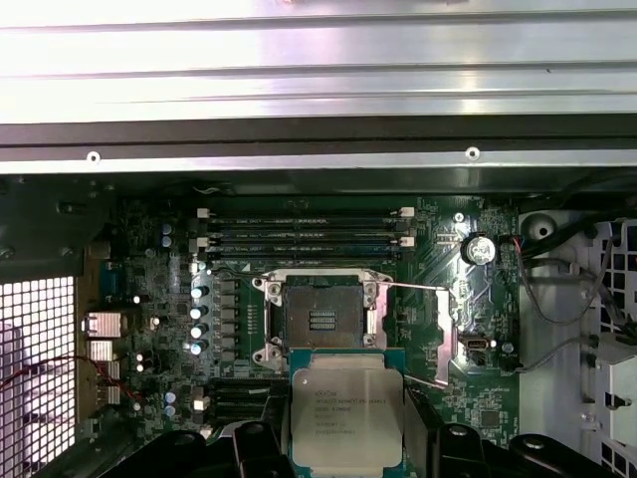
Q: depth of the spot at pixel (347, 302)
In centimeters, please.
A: 28.6 cm
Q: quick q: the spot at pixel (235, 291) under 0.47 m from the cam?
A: Yes
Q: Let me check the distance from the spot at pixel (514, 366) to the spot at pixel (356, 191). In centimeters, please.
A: 16.9 cm
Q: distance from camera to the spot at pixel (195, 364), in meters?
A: 0.293 m
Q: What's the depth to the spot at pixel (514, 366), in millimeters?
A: 281 mm
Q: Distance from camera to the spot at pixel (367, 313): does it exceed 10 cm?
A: Yes
